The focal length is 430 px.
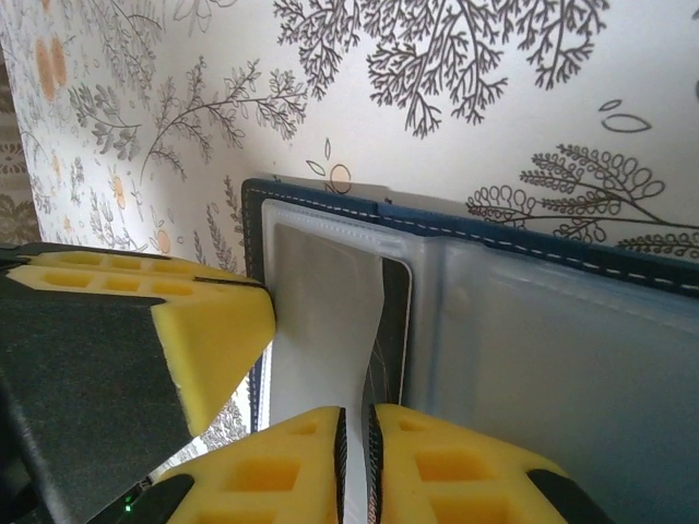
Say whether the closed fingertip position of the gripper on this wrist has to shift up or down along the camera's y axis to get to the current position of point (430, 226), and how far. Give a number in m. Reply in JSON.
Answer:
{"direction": "up", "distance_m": 0.043}

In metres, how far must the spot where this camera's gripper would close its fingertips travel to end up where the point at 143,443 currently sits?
0.051

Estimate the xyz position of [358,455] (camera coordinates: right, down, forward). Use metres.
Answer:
(0.002, 0.049, 0.106)

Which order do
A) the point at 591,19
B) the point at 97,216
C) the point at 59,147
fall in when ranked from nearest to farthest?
the point at 591,19, the point at 97,216, the point at 59,147

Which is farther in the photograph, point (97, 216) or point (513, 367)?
point (97, 216)

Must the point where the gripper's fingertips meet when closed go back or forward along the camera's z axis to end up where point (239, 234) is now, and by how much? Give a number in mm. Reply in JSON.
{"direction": "forward", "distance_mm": 53}

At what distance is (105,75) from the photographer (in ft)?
0.683

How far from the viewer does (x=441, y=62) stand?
0.263 ft

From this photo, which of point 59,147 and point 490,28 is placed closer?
point 490,28

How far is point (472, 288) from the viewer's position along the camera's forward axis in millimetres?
78

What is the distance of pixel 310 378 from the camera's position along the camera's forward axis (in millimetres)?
118

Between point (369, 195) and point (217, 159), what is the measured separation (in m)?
0.072

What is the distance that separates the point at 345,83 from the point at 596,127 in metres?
0.056

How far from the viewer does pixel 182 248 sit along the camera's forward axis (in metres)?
0.183

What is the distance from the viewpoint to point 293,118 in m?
0.114

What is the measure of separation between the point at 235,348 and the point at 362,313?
0.128 feet

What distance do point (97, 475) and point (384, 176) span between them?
0.307ft

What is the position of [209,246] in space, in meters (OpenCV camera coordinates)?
(-0.056, -0.006, 0.165)

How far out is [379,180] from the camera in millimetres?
97

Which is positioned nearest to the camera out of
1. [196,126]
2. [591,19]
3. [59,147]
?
[591,19]

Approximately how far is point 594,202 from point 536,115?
0.056 feet

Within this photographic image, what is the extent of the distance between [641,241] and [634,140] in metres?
0.015

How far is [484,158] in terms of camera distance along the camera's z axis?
7.8cm

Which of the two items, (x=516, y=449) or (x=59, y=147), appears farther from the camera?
(x=59, y=147)

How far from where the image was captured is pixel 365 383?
99mm

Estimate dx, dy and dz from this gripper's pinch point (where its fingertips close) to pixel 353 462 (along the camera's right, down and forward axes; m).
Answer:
(-0.001, 0.016, 0.015)

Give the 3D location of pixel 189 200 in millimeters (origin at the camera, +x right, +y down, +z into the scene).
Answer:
(-65, -24, 169)
